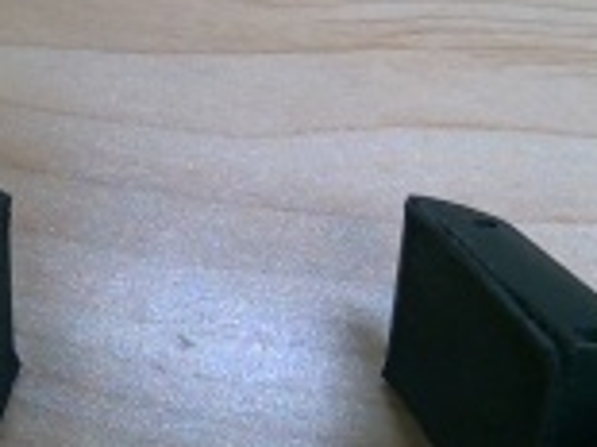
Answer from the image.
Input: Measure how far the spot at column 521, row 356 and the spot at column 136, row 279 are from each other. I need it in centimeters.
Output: Best guess: 5.8 cm.
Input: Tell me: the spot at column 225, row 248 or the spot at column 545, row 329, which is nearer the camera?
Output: That's the spot at column 545, row 329.
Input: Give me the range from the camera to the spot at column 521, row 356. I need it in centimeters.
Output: It's roughly 7.6 cm from the lens.
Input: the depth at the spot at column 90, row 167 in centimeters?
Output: Approximately 12.4 cm.
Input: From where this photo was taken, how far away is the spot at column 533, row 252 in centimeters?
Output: 8.8 cm from the camera.
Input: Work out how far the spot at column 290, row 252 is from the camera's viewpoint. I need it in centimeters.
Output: Roughly 12.3 cm from the viewpoint.
